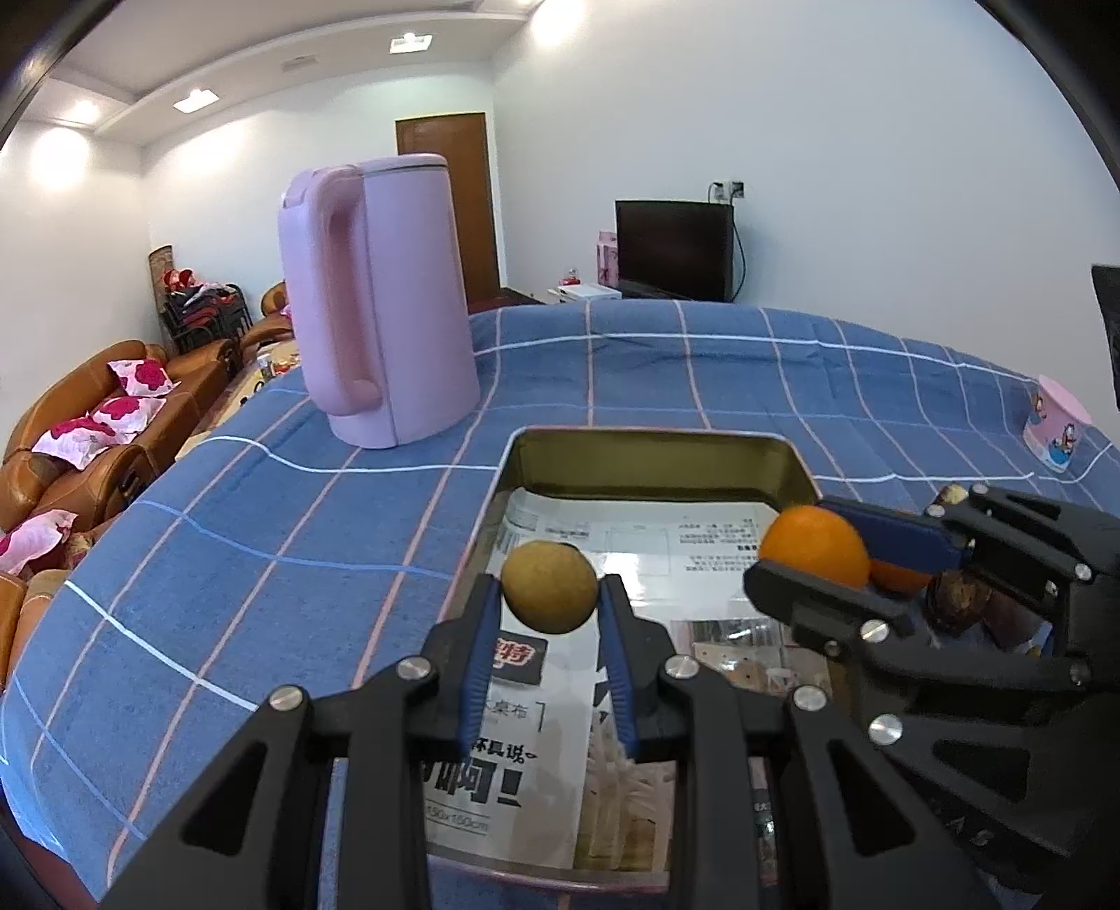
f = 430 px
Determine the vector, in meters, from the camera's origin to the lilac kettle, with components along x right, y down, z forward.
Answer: (-0.114, -0.154, 0.223)
